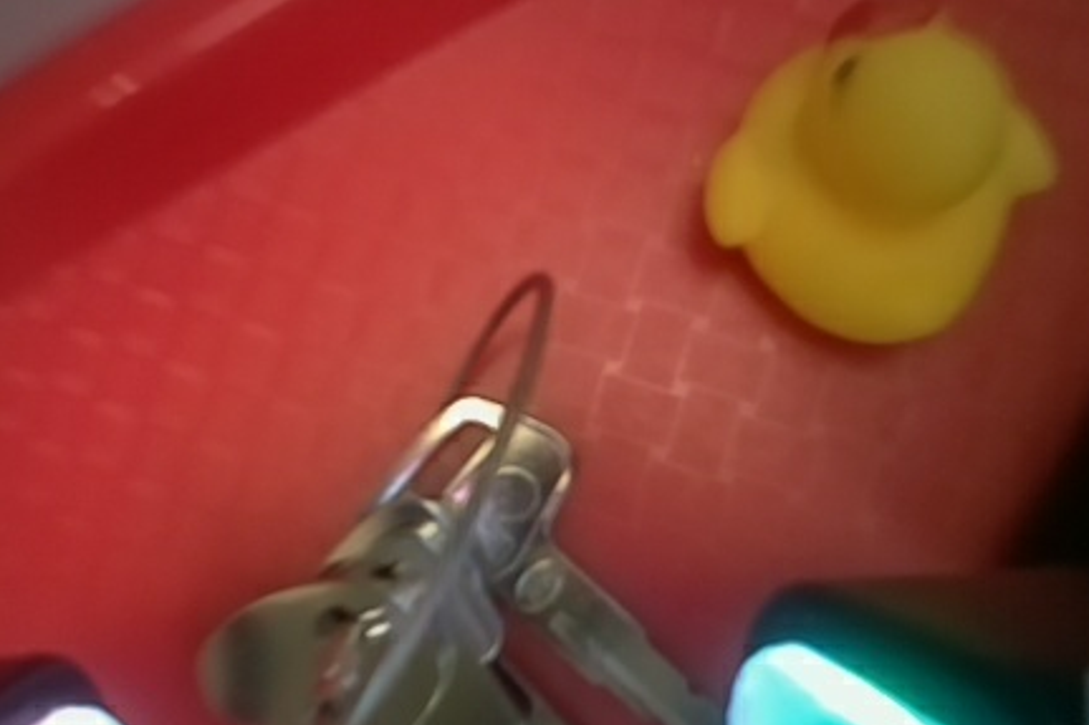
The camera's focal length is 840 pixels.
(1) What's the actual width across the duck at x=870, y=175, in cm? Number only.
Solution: 3.1
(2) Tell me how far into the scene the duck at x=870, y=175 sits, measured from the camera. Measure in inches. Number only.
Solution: 3.1
